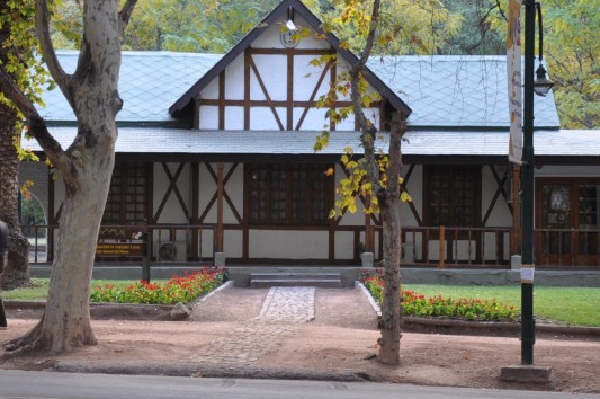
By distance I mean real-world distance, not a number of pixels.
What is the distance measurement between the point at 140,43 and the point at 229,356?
33867 millimetres

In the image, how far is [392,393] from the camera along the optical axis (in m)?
11.8

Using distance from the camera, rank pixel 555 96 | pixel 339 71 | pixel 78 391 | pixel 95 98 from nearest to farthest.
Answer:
pixel 78 391, pixel 95 98, pixel 339 71, pixel 555 96

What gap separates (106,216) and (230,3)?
1852cm

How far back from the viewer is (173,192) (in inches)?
1190

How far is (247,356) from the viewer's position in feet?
46.9

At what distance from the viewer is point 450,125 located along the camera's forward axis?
103ft

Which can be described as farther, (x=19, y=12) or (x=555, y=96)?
(x=555, y=96)

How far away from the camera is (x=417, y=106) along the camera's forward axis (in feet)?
106

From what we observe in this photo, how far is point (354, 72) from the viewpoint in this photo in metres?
14.3

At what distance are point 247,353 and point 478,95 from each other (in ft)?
65.1

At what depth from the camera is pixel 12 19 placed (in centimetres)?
1694

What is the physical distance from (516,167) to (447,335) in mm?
10291

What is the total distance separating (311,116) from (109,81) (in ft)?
57.5

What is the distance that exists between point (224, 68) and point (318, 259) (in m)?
5.77

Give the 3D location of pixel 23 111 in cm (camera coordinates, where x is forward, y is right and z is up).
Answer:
(1398, -349, 111)

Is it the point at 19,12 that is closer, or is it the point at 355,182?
the point at 355,182

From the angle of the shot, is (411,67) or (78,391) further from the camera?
(411,67)

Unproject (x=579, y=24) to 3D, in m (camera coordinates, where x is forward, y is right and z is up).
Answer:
(40.34, 10.03, 6.29)

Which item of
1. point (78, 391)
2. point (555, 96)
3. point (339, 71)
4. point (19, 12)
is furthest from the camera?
point (555, 96)

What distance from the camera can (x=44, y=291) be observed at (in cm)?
2176

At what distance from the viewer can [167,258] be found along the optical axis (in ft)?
97.4

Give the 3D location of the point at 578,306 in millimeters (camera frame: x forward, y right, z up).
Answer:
(21619, 5349, -2048)
